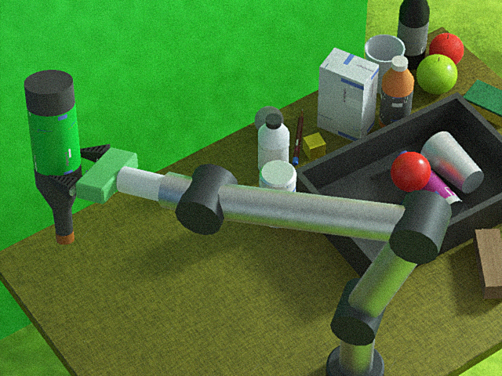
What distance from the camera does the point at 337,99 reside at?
291.0cm

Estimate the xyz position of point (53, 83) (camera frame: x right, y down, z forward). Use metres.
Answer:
(-0.305, -0.162, 2.368)

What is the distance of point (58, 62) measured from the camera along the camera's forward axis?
2.96 metres

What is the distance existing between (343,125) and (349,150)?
4.25 inches

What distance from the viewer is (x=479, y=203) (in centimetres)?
286.2

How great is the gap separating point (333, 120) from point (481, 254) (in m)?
0.42

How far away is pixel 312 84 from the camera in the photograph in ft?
11.49

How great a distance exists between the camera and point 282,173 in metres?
2.75

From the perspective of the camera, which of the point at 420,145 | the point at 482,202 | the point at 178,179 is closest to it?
the point at 178,179

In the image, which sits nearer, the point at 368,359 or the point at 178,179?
the point at 178,179

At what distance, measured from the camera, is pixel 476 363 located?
265.7 cm

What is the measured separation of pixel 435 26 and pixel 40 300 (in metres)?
1.73

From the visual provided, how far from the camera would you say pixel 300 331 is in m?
2.67

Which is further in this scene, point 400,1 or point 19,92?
point 400,1

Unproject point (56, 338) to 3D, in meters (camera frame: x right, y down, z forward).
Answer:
(-0.338, 0.261, 2.669)

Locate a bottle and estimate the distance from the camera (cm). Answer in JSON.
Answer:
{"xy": [272, 140], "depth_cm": 284.1}

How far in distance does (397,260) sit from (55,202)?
0.56 metres

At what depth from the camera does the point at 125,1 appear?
9.706 feet
